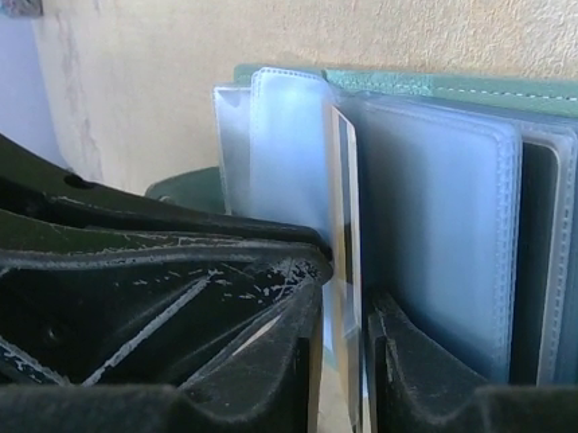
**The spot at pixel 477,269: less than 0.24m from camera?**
yes

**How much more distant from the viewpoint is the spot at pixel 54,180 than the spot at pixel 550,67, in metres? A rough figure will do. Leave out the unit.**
0.07

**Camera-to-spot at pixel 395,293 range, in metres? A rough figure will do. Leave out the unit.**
0.13

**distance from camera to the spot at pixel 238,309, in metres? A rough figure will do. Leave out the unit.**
0.16

